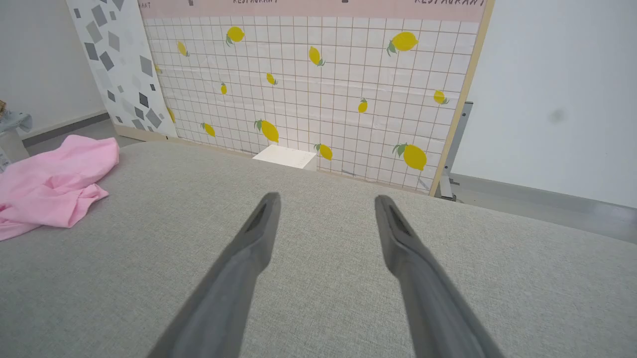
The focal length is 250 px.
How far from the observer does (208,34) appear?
920mm

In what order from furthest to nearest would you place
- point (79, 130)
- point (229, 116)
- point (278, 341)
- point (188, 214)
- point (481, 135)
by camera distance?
1. point (79, 130)
2. point (229, 116)
3. point (481, 135)
4. point (188, 214)
5. point (278, 341)

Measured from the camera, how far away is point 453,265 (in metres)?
0.274

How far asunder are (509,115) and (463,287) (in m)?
0.845

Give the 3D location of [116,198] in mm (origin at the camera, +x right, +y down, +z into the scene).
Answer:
(-315, 31, 373)

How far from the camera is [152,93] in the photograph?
1.183 m

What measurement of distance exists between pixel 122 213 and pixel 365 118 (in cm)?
72.7

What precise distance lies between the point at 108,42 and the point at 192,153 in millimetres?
1116

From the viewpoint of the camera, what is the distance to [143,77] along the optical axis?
114.8cm

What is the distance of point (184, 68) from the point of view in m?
1.040

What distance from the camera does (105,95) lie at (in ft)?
4.387

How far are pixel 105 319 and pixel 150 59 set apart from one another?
122.1cm

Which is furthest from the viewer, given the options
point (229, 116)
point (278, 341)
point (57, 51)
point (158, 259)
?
point (57, 51)

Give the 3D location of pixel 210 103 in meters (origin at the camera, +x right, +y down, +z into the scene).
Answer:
(-0.482, -0.331, 1.087)

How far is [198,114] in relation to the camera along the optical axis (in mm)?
1145

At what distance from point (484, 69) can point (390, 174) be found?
46.3 centimetres

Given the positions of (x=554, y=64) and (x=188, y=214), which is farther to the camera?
(x=554, y=64)

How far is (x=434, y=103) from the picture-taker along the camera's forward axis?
753 millimetres

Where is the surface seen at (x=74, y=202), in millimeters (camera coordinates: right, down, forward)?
(-346, 34, 333)

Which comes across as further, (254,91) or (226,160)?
(254,91)

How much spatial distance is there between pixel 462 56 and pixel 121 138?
1806 mm

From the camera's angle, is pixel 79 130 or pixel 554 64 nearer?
pixel 554 64

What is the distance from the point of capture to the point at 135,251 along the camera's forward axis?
284 millimetres
